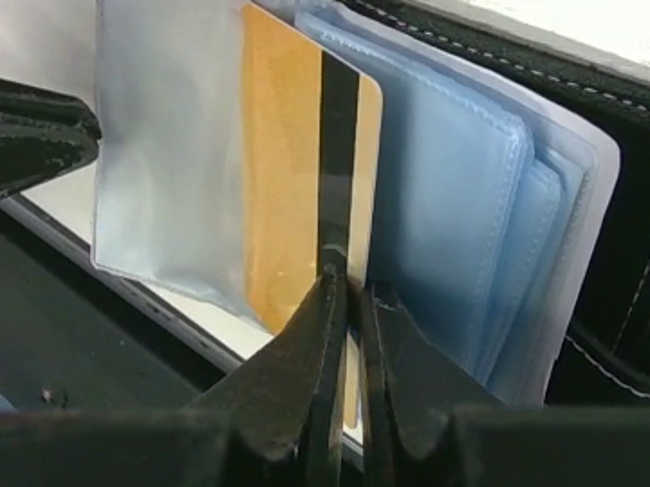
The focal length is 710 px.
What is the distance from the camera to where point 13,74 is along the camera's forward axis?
0.258 meters

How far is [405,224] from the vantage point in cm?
13.4

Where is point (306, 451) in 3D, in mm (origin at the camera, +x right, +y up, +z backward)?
(-2, -19, -66)

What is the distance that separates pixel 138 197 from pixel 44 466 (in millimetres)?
176

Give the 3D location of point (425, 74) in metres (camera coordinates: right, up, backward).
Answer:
(0.017, 0.029, -0.119)

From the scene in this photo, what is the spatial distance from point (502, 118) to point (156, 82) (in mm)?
103

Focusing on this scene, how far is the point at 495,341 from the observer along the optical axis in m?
0.128

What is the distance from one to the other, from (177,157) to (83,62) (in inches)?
2.29

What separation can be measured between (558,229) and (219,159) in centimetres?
9.2

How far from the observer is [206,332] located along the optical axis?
0.789 feet

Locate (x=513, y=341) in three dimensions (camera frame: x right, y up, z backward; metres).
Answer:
(0.034, -0.017, -0.126)

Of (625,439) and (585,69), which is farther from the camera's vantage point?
(585,69)

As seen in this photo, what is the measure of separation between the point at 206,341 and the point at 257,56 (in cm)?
12.6

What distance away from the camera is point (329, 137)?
0.136 meters

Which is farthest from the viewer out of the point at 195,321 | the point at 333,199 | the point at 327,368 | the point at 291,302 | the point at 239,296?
the point at 195,321

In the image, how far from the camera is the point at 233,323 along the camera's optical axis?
0.221 metres

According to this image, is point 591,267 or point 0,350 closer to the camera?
point 591,267

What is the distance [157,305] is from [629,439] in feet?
0.806

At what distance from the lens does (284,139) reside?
14.9 cm

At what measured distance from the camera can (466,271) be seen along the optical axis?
127 millimetres

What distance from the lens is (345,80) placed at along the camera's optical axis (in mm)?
127

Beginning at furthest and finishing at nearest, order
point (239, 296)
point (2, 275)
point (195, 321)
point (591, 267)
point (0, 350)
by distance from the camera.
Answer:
point (0, 350) → point (2, 275) → point (195, 321) → point (239, 296) → point (591, 267)

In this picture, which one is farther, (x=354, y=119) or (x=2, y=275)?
(x=2, y=275)
